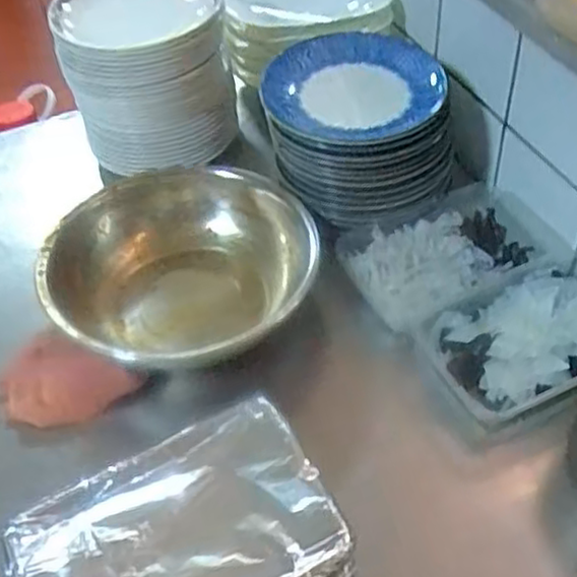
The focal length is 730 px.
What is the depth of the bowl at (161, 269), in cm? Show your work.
Opposite edges: (35, 269), (319, 269)
Real size ≈ 30.2 cm
Size in the image = 319 − 35 = 284 px
Distance from the camera = focal length × real size / size in the image = 730 × 30.2 / 284 = 77.6 cm
